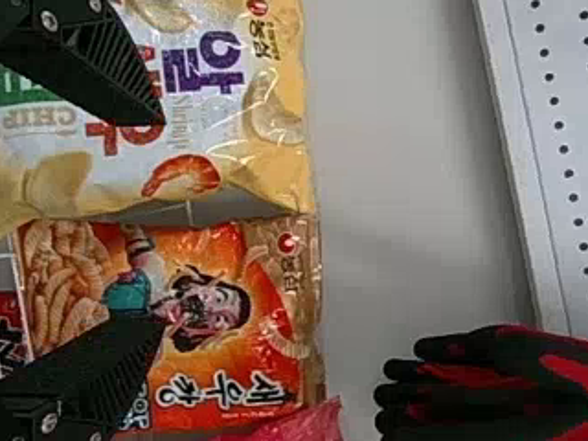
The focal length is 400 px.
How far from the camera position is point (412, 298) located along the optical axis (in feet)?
1.004

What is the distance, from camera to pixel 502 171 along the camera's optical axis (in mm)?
285

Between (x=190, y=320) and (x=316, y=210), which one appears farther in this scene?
(x=316, y=210)

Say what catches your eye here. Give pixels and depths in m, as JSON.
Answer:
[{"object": "yellow bag", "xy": [223, 184], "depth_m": 0.276}]

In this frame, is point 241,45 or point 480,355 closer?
point 480,355

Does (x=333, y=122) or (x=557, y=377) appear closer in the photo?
(x=557, y=377)

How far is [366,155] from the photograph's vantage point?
0.310 m

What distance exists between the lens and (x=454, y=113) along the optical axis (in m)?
0.292

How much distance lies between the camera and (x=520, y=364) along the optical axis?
199mm

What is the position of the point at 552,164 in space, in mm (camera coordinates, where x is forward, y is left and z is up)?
(256, -170, 37)

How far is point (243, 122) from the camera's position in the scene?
0.886 feet

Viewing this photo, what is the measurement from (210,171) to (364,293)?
15.2 cm

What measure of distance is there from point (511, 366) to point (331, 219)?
0.162 metres

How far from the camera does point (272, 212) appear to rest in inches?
12.57

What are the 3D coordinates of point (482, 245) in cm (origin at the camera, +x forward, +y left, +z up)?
(29.1, -14.0, -1.8)

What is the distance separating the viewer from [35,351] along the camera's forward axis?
0.929ft

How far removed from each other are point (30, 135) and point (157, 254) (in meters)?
0.109
